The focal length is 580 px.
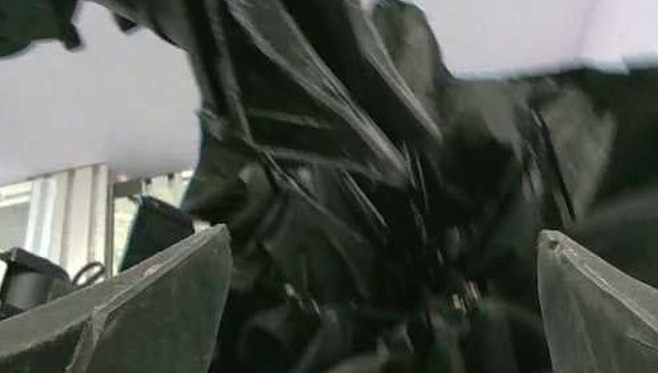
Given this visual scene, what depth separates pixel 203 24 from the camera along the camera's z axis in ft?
0.817

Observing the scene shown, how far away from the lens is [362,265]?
332 millimetres

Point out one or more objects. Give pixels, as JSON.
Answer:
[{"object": "crumpled canopy", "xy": [453, 199]}]

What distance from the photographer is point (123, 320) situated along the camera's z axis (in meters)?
0.099

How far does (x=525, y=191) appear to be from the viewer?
300 mm

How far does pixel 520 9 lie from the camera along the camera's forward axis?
2.577 feet

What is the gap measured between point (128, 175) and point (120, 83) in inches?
5.81

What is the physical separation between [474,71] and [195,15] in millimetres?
662

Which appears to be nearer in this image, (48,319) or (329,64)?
(48,319)

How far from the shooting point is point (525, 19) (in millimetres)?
797

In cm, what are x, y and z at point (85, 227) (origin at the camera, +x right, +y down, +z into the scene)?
(-28.8, 4.8, 73.5)

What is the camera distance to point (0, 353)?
76 millimetres

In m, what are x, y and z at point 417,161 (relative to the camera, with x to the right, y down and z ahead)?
(0.044, -0.012, 0.281)

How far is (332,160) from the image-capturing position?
0.899ft

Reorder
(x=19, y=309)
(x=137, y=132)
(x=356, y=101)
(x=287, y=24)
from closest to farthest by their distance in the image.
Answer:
(x=287, y=24)
(x=356, y=101)
(x=19, y=309)
(x=137, y=132)

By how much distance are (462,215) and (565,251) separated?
0.196 metres

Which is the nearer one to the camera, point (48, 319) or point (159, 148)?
point (48, 319)

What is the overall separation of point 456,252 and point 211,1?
17.7 centimetres
